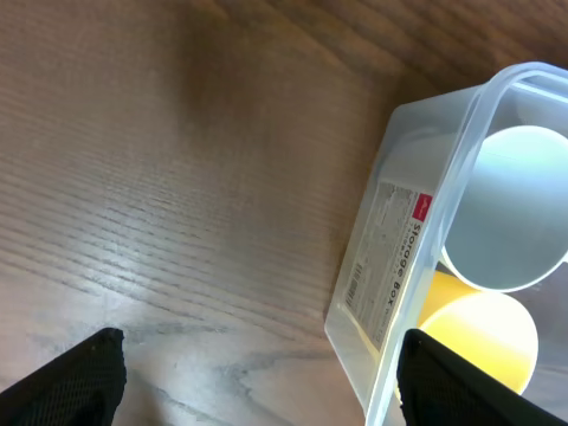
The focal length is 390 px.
Aiming the tool tip at the container at (535, 95) without moving forward requires 118 millimeters right and 46 millimeters up.
Counting only the direction the gripper points, the yellow cup at (478, 321) is ahead of the jaw tips by 80 millimeters.
Along where the gripper points, the separation between its tips and the round white plastic cup at (520, 213) is 115 millimeters.
To center on the yellow cup at (478, 321), the arm must translate right.
Relative to the end effector, the round white plastic cup at (520, 213) falls on the right.
